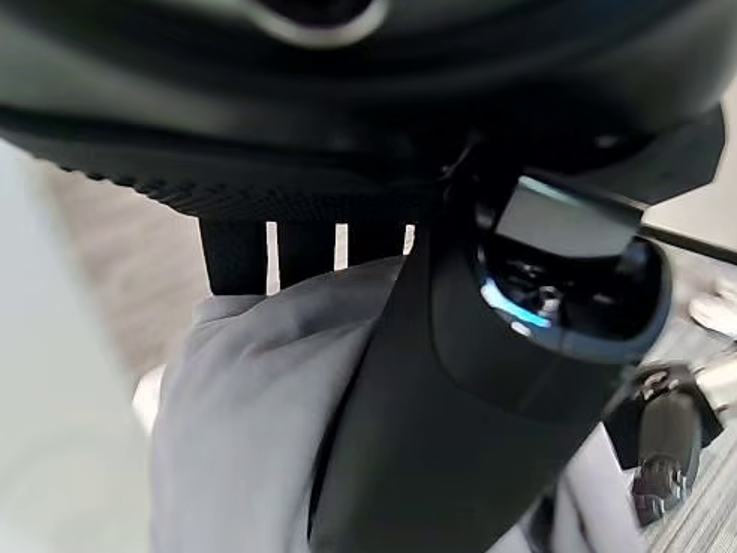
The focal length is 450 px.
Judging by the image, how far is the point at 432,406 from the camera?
0.231ft

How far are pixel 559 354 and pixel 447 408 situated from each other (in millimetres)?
19

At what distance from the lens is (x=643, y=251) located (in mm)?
69

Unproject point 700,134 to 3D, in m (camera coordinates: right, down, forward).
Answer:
(0.045, -0.019, 0.065)

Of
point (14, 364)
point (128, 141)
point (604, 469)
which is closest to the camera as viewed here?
point (128, 141)

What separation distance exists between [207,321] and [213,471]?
0.037m

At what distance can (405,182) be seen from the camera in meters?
0.067

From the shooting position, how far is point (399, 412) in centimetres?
7.5

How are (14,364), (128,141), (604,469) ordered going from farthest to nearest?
(14,364), (604,469), (128,141)

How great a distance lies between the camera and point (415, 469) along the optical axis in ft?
0.248

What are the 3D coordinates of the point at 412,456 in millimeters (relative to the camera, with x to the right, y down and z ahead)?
(7, 30, 75)

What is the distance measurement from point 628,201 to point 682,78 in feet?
0.050

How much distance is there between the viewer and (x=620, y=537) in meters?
0.096

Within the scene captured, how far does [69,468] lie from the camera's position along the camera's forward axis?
345 mm

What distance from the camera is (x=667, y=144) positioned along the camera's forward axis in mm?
65

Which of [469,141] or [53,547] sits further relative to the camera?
[53,547]

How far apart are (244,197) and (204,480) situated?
0.068 metres

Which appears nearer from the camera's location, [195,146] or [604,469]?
[195,146]

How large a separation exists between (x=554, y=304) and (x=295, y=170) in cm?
4.1

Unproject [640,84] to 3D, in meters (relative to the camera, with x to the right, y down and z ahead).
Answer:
(0.032, -0.023, 0.057)

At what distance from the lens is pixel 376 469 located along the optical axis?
0.261 feet

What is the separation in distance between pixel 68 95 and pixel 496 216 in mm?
55

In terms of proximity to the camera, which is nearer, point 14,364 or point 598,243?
point 598,243
